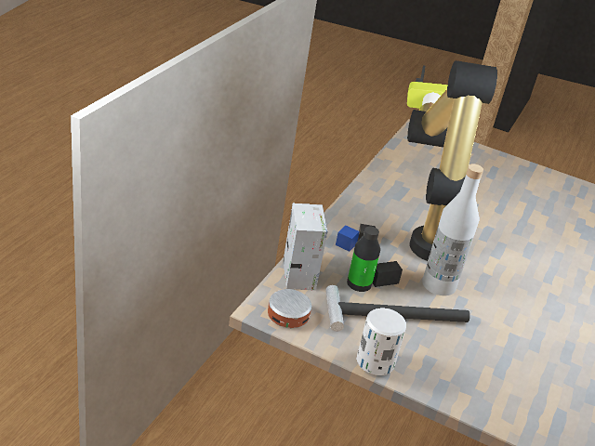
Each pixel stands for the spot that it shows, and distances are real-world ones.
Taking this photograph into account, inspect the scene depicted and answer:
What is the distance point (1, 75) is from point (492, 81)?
3.013 m

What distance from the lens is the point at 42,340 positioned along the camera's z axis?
260.1cm

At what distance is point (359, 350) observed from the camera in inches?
59.72

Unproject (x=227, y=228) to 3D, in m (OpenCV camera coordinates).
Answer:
(-0.206, 0.015, 2.369)

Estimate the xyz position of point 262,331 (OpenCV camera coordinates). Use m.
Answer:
(-0.068, 0.211, 1.569)

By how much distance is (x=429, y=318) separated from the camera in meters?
1.648

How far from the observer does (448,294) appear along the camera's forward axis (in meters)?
1.733

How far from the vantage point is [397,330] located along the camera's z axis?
1458 millimetres

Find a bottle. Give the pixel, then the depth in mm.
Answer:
(364, 261), 1658 mm

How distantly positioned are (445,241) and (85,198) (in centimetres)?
73.7

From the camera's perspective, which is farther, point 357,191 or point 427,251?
point 357,191

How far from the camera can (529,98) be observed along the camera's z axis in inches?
181.06

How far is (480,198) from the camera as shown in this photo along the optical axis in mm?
2077

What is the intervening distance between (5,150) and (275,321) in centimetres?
228.9

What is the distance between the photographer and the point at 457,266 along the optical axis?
168.9 cm

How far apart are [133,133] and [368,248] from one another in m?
0.548

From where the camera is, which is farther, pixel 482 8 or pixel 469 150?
pixel 482 8

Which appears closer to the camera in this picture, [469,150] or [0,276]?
[469,150]
